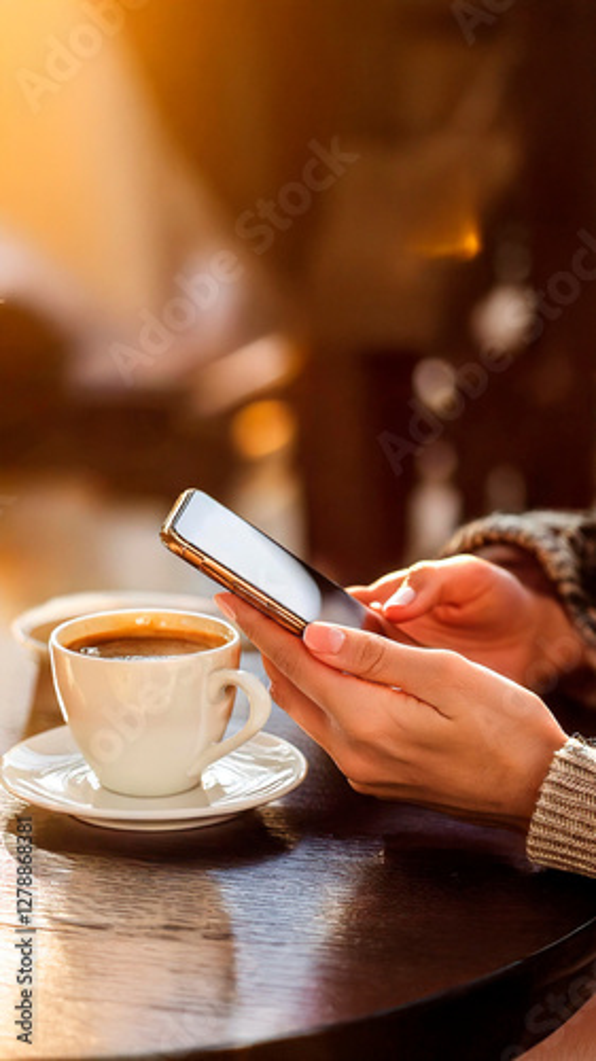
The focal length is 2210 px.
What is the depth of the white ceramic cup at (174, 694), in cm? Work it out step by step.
Edge pixels: (58, 702), (271, 702)
Physical span ≈ 9.1 cm
Span in the image = 271 - 58 = 213 px
Depth = focal length * physical span / span in the image = 2210 * 9.1 / 213 = 94.4 cm
